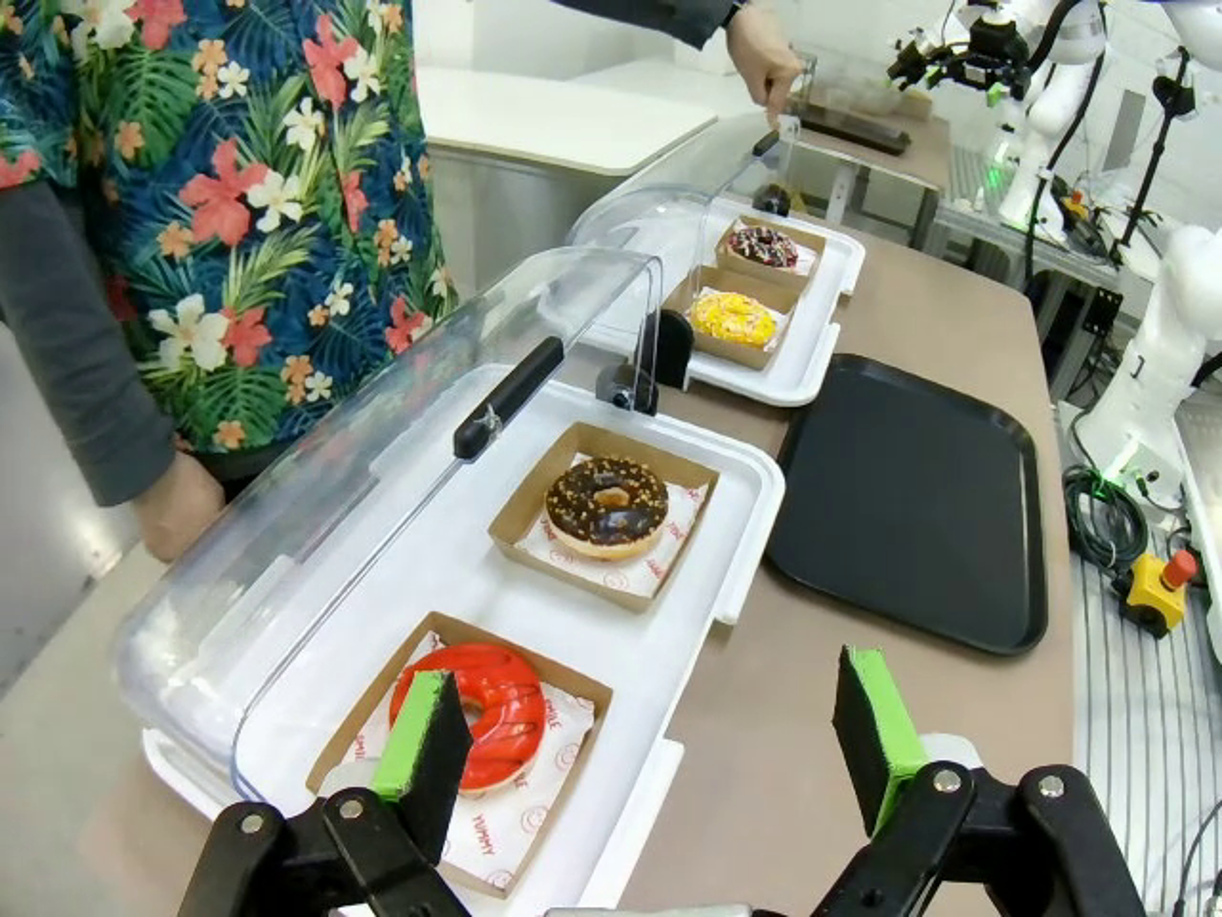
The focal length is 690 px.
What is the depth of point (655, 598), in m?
0.469
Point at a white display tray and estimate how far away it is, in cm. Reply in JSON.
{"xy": [787, 383], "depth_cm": 69.3}
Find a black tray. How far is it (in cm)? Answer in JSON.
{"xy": [909, 511], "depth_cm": 58.2}
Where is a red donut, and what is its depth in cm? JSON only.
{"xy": [493, 679], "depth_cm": 39.2}
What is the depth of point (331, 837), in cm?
8.9
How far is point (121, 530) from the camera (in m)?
1.560
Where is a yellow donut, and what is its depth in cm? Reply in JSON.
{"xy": [732, 316], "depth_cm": 72.7}
